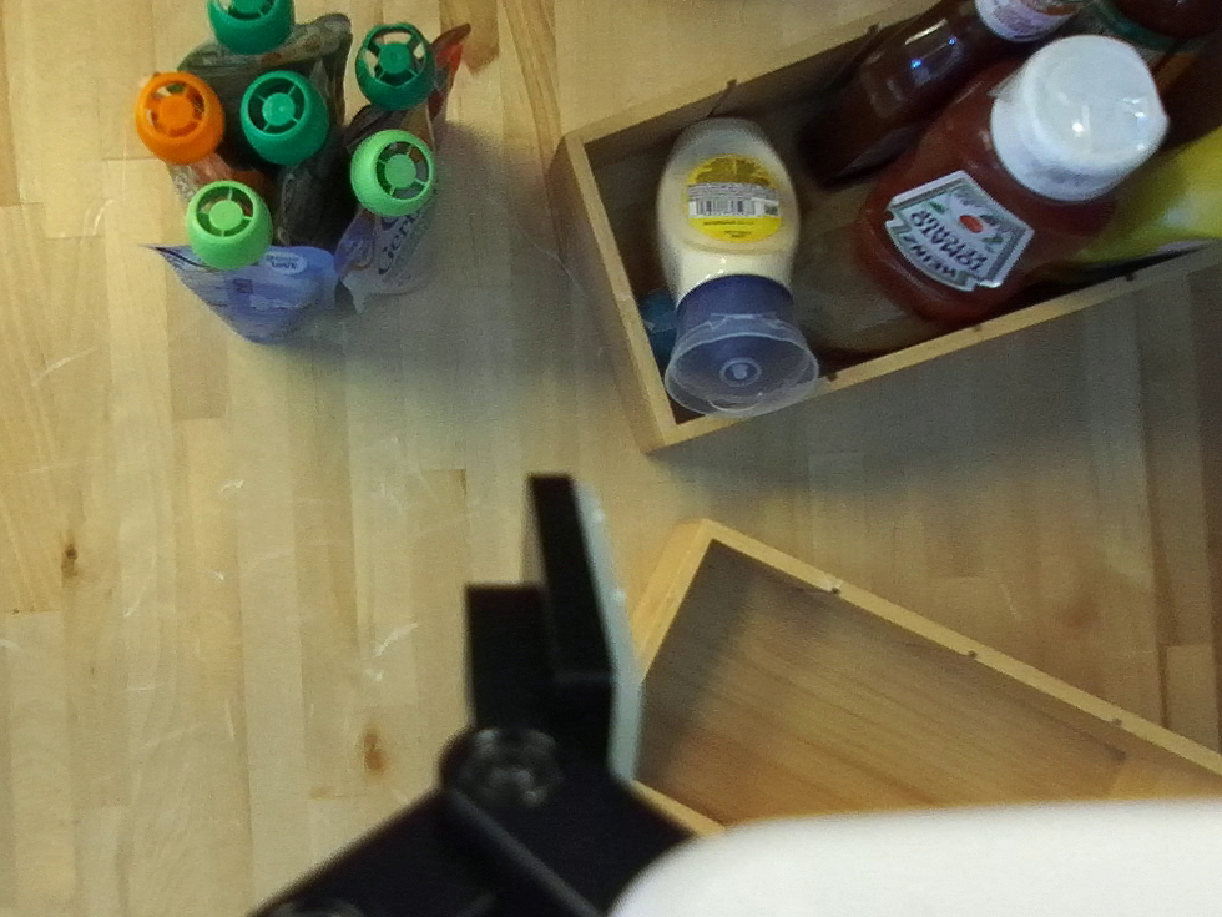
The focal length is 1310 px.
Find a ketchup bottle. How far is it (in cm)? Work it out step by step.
Location: (993, 202)
Opposite edges: (947, 109), (1082, 244)
Size in pixels = √((1082 - 947)² + (244 - 109)²) = 191 px
Actual size ≈ 7.1 cm
Distance from the camera = focal length × actual size / size in pixels = 1310 × 7.1 / 191 = 48.7 cm
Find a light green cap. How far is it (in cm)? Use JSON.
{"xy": [227, 216], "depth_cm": 49.0}
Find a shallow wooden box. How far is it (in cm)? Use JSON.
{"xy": [610, 155], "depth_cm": 60.7}
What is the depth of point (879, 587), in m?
0.644
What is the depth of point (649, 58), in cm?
64.6
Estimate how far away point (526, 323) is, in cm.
64.1
